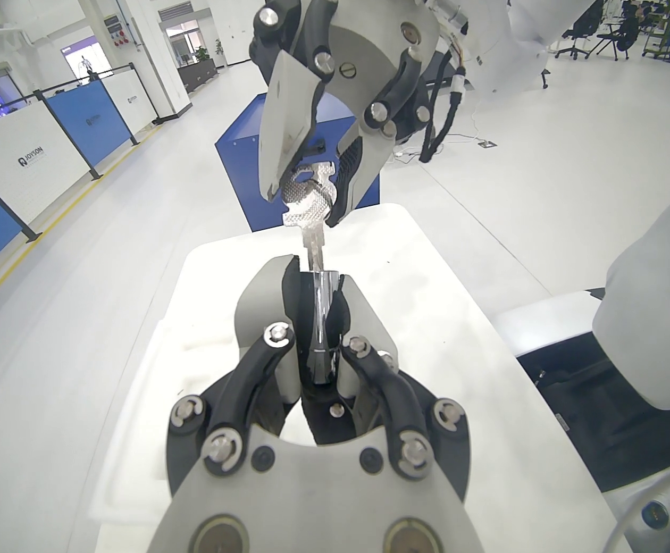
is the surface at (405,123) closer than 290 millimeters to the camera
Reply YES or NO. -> YES
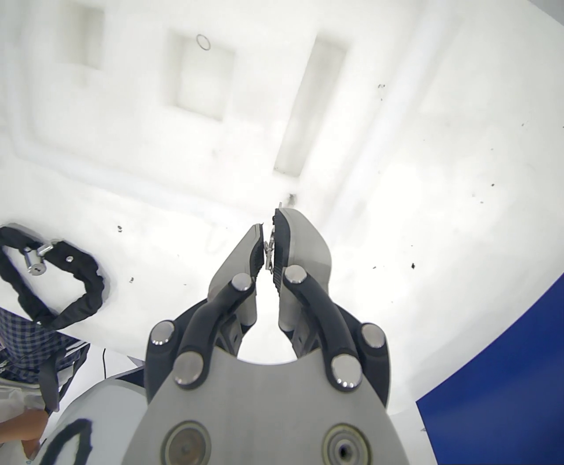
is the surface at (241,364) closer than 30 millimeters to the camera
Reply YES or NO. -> NO
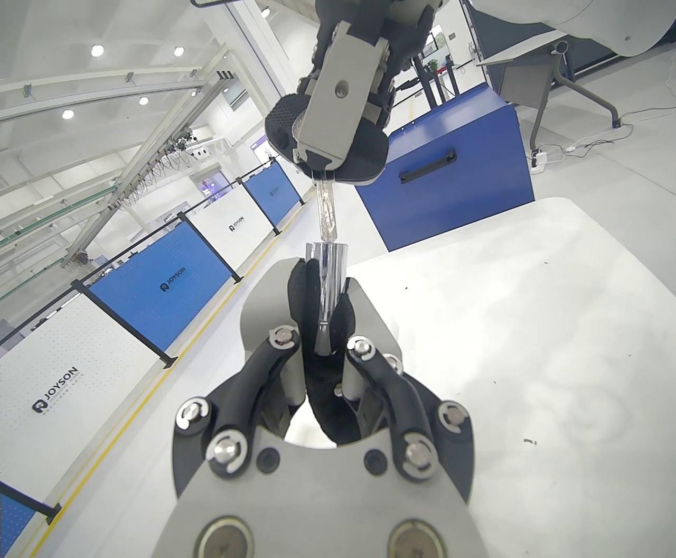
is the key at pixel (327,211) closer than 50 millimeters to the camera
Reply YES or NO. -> NO
